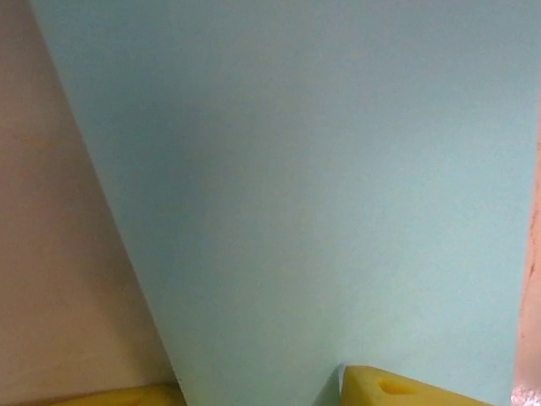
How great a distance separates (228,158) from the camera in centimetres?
7.1

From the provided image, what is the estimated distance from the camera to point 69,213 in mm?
65

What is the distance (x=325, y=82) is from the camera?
0.244ft

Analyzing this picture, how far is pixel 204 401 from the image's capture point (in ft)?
0.276

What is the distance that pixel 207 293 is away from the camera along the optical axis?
7.7cm

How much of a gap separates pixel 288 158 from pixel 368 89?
0.018 metres

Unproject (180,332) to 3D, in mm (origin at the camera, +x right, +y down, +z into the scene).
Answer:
(-16, 23, 77)

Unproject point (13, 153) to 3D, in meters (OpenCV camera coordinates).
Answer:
(-0.035, -0.007, 0.059)

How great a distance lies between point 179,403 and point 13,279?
3.9cm

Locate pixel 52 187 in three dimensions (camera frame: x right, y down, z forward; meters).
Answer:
(-0.031, -0.002, 0.062)

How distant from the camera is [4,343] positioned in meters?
0.067

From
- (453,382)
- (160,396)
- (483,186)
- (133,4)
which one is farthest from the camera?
(453,382)

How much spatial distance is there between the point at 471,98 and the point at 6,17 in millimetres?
79

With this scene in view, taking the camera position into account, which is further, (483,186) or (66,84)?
(483,186)

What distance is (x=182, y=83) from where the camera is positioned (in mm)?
64

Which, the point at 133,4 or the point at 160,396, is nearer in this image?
the point at 133,4

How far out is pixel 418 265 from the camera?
0.324ft

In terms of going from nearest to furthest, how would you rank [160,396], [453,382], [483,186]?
[160,396]
[483,186]
[453,382]

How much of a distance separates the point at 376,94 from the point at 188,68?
34 millimetres

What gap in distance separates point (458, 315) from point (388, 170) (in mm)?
49

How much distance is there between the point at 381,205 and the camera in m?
0.088

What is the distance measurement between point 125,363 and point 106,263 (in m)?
0.020

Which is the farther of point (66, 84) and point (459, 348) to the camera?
point (459, 348)
